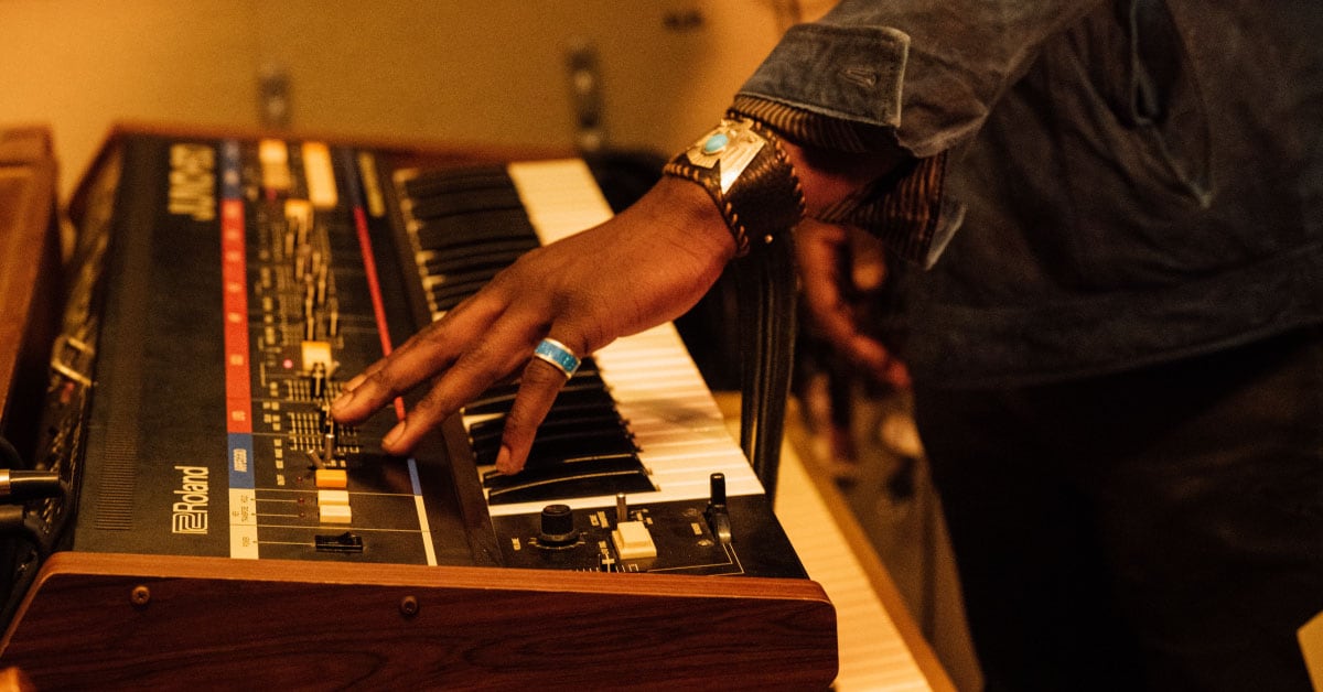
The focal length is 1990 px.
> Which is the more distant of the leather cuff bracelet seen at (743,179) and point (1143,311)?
point (1143,311)
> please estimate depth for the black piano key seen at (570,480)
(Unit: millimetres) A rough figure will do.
1005 millimeters
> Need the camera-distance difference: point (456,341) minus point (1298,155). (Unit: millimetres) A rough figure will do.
-158 millimeters
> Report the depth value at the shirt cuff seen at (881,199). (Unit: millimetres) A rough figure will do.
1066 millimeters
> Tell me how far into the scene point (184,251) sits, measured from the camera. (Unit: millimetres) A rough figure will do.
1183 millimeters
